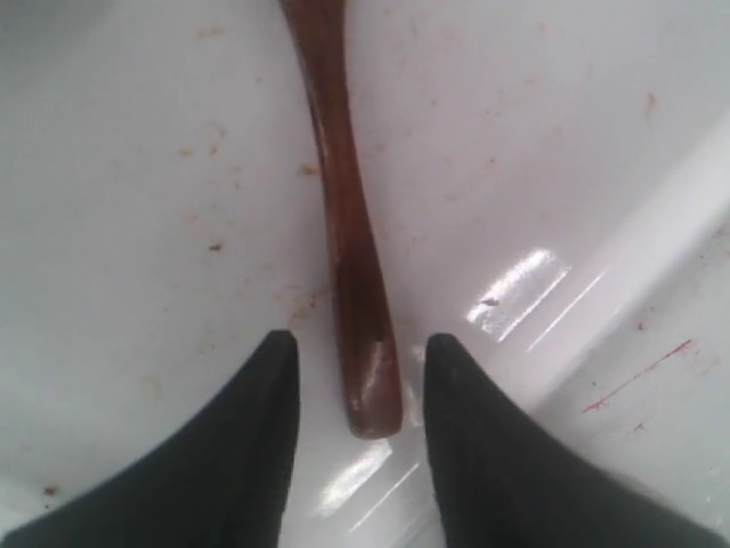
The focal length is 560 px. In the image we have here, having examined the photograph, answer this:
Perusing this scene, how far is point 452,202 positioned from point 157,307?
0.077 m

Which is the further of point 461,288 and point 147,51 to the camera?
point 461,288

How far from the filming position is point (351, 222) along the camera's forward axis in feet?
0.441

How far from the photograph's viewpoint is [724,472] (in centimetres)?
21.3

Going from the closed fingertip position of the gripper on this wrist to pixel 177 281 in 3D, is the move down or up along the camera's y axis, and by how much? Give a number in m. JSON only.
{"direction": "up", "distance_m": 0.024}

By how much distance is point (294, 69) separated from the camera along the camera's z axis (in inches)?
4.93

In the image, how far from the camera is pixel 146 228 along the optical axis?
0.125 metres

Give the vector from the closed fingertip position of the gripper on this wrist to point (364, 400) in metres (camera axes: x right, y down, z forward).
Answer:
(0.001, 0.007, 0.025)

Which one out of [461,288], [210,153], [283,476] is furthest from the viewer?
[461,288]

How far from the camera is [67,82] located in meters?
0.113

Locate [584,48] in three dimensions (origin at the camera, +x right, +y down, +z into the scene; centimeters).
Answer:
(5.7, -5.1, 14.6)

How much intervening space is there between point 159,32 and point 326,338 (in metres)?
0.081

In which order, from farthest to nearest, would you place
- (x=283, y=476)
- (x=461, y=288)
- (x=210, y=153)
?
1. (x=461, y=288)
2. (x=210, y=153)
3. (x=283, y=476)

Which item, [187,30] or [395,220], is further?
[395,220]

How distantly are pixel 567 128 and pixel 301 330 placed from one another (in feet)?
0.289

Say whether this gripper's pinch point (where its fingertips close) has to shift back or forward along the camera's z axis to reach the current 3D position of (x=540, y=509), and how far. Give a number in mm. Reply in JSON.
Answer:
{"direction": "back", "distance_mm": 57}

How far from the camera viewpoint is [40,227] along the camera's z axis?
0.389ft

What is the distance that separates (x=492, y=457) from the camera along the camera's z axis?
7.5 cm

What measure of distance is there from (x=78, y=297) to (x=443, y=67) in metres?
0.099

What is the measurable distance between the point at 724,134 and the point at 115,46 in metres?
0.165

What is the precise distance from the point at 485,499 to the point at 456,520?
0.021 metres

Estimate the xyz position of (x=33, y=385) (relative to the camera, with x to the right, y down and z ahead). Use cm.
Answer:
(-7.4, 3.1, 12.7)

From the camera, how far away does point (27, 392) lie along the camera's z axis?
0.127 meters

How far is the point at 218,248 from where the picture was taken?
131 mm

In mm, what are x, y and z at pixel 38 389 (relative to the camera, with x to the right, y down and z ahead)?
(-73, 32, 128)

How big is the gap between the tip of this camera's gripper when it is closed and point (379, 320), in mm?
27

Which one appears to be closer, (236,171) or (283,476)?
(283,476)
